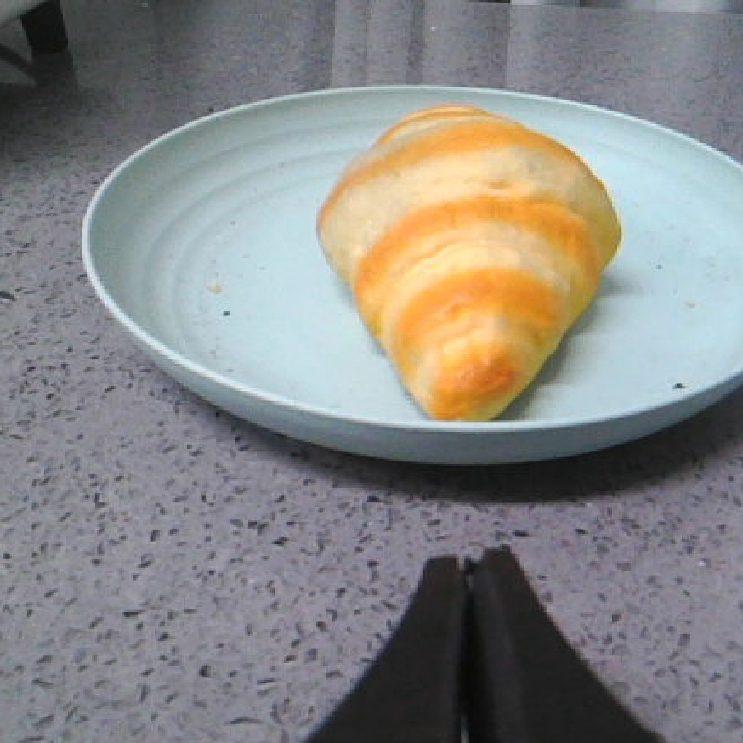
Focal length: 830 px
**The croissant: how wide?**
7.4 centimeters

**Checking: how far is the croissant from my camera right now?**
20.2 centimeters

